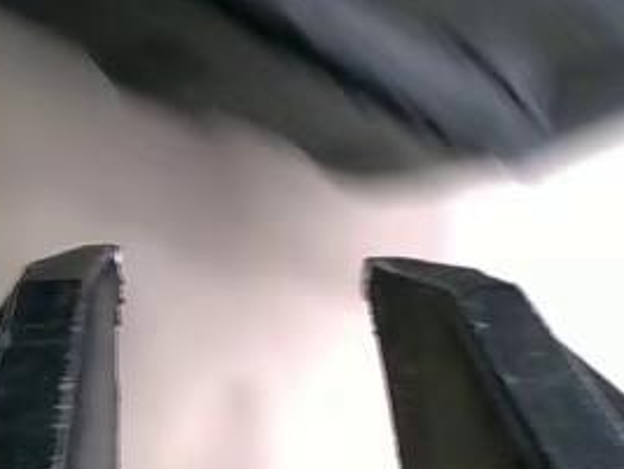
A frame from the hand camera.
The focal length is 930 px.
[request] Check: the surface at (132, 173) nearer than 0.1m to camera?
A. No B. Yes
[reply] A
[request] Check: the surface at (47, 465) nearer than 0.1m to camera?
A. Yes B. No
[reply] A
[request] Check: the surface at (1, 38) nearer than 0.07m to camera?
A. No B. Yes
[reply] A
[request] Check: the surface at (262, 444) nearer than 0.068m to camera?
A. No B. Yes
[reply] A
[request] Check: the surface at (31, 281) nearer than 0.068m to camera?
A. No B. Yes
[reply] A
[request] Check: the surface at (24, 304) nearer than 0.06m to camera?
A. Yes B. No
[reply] B
